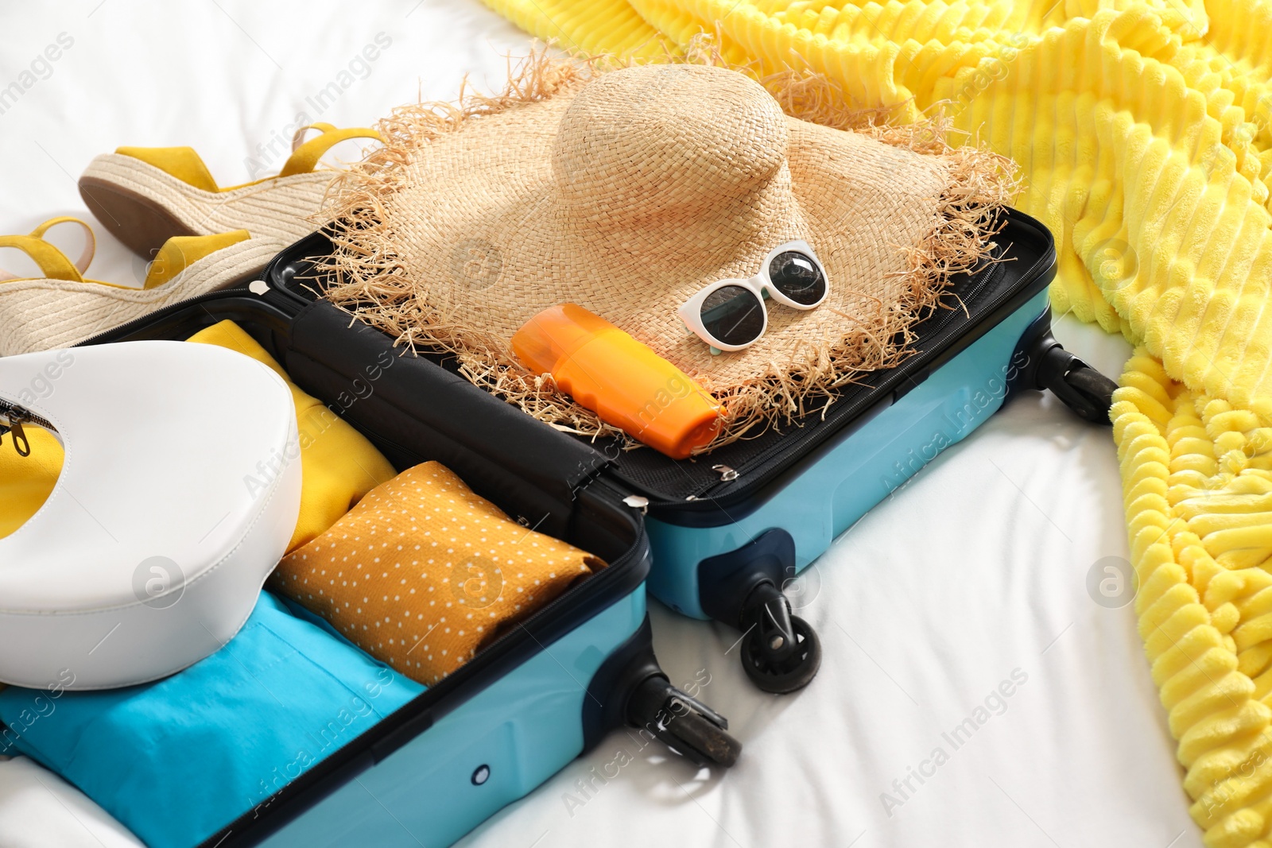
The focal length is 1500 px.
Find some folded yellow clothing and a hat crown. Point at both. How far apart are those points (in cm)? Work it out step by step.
Folded yellow clothing: pixel (428, 574), depth ≈ 84.7 cm
Hat crown: pixel (667, 141), depth ≈ 94.1 cm
Gap in the image plane ≈ 29.5 cm
Depth gap = 94.1 − 84.7 = 9.4 cm
Distance = √(gap in the image plane² + depth gap²) = √(29.5² + 9.4²) = 31.0 cm
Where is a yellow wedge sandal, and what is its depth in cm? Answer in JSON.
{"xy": [203, 205], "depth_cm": 115.7}
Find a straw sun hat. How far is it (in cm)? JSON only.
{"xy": [657, 224], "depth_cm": 98.1}
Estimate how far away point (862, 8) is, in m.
1.23
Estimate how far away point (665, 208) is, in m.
0.96
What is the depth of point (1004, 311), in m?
0.99
